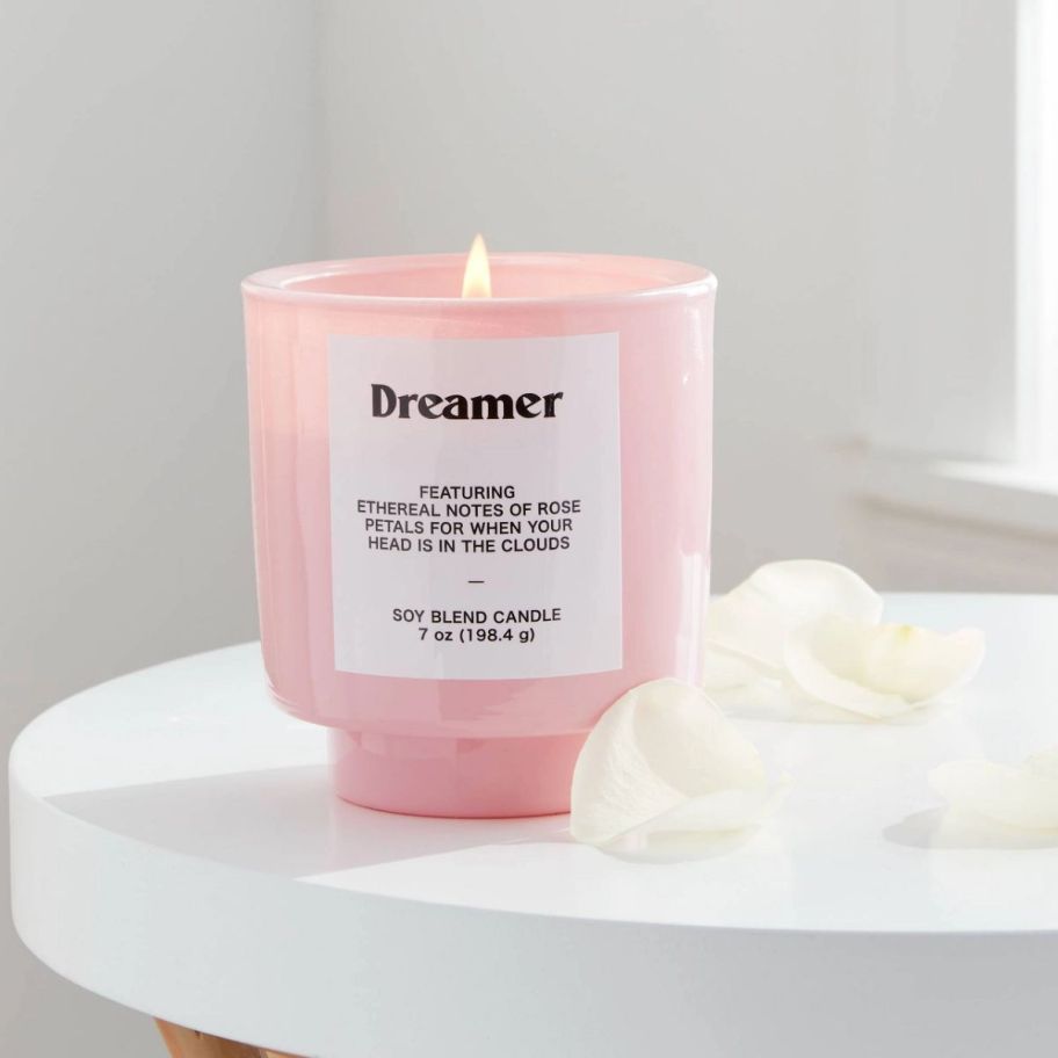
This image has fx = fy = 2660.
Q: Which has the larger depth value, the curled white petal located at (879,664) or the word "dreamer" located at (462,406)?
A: curled white petal
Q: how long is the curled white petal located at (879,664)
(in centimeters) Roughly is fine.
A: 4
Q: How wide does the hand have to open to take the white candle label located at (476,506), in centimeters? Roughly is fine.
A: 5
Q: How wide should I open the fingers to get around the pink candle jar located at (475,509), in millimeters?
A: 83
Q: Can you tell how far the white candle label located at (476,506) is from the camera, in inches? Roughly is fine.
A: 19
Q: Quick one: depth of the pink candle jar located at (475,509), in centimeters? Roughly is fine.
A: 48
